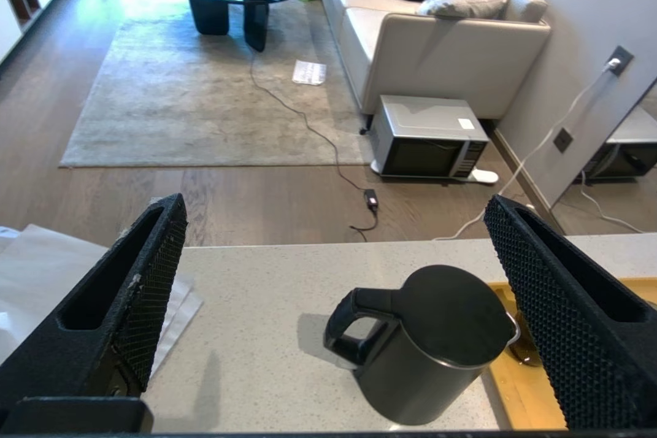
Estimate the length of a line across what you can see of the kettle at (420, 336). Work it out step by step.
Actual size ≈ 14.3 cm
Endpoints: (372, 288), (469, 385)
Apparent size = √((469 - 372)² + (385 - 288)²) = 137 px
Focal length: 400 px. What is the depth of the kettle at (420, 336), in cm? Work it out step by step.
Depth = focal length × actual size / apparent size = 400 × 14.3 / 137 = 41.8 cm
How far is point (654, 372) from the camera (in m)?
0.067
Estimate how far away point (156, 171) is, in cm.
191.7
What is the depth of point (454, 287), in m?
0.435
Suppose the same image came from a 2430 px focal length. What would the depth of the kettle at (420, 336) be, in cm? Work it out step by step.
Depth = focal length × actual size / apparent size = 2430 × 14.3 / 137 = 253.6 cm
